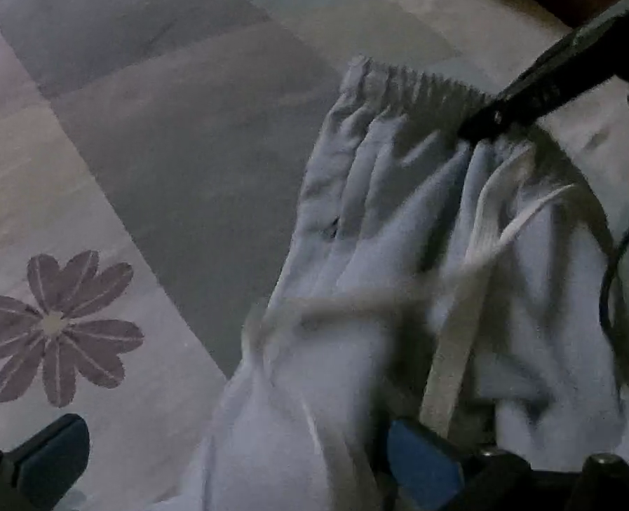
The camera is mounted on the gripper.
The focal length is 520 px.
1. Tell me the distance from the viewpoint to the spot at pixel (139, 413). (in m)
0.265
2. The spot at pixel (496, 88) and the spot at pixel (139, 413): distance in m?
0.442
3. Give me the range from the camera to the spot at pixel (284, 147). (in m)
0.393
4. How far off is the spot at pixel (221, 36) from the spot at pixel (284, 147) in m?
0.161
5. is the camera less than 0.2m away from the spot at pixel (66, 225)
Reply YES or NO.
NO.
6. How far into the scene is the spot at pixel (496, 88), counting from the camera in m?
0.495
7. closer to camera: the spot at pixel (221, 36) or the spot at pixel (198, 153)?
spot at pixel (198, 153)
